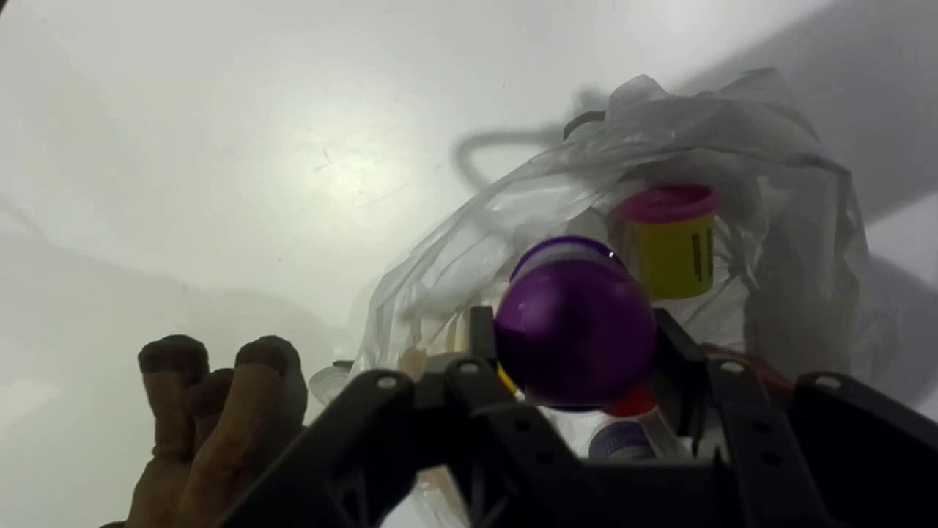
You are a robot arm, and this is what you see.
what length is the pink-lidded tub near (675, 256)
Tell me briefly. At full length, the pink-lidded tub near (675, 256) measures close to 6.5 cm.
